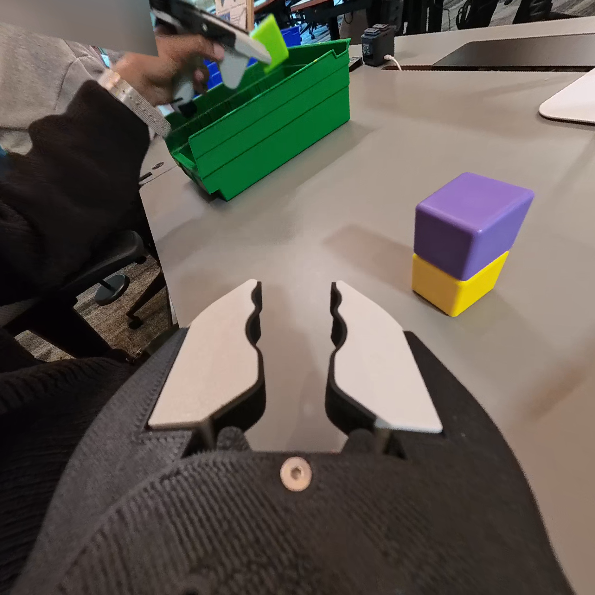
closer: the spot at pixel (398, 109) or the spot at pixel (324, 239) - the spot at pixel (324, 239)
closer one (the spot at pixel (550, 178), the spot at pixel (437, 285)) - the spot at pixel (437, 285)
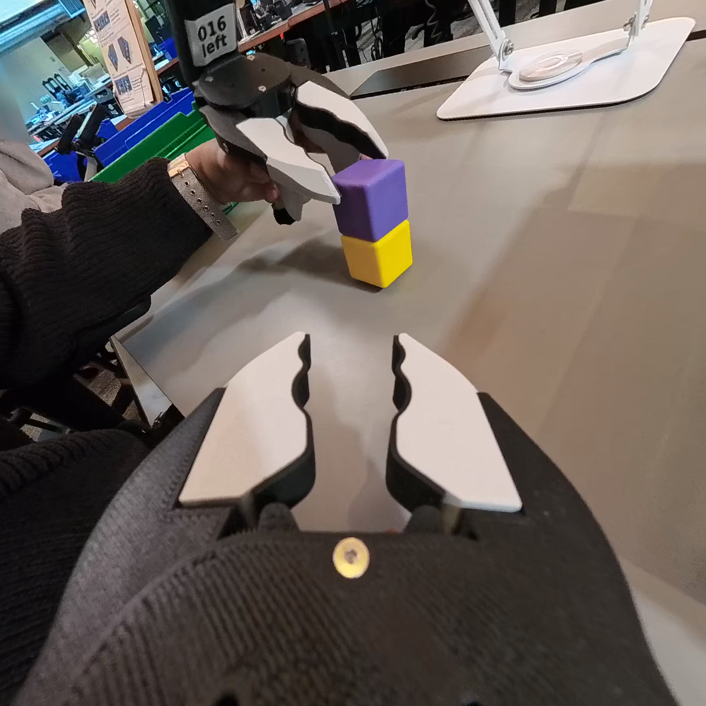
closer: the spot at pixel (96, 364) or the spot at pixel (634, 111) - the spot at pixel (634, 111)
closer one (the spot at pixel (253, 272), the spot at pixel (667, 356)) - the spot at pixel (667, 356)
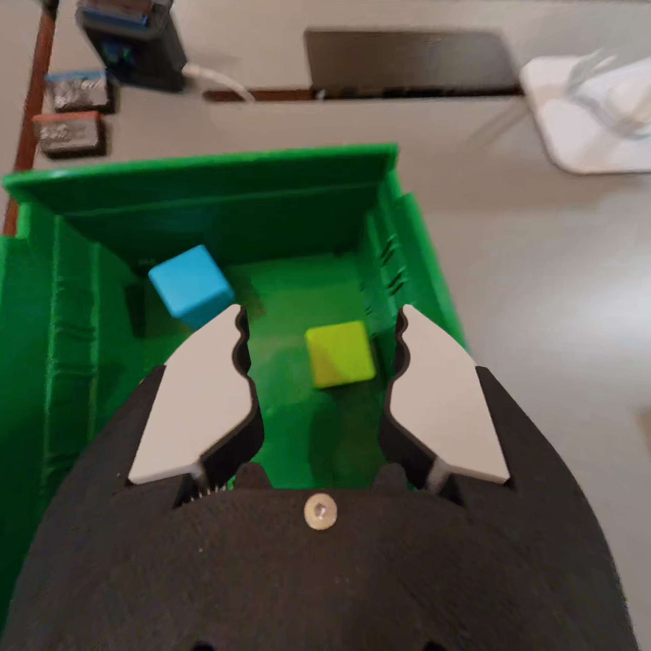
closer: the spot at pixel (1, 585) or the spot at pixel (376, 267) - the spot at pixel (1, 585)
closer one (the spot at pixel (80, 527), the spot at pixel (507, 49)) - the spot at pixel (80, 527)
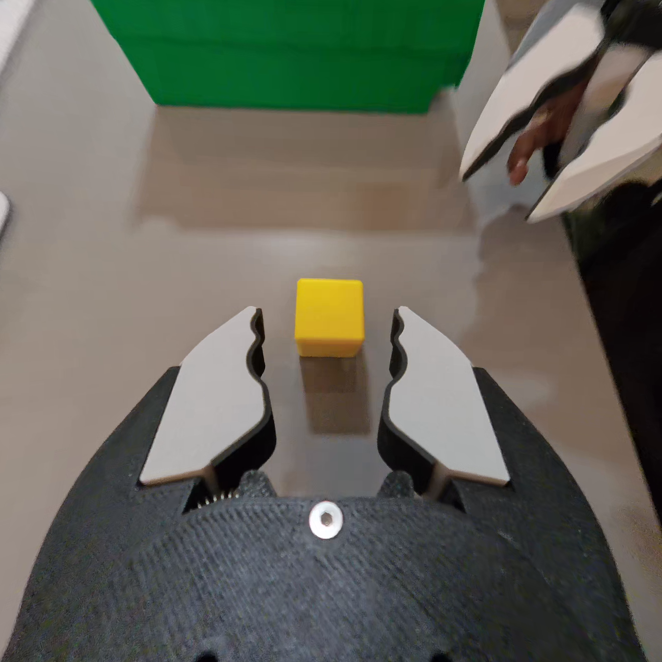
closer: the spot at pixel (144, 250) or the spot at pixel (598, 253) - the spot at pixel (144, 250)
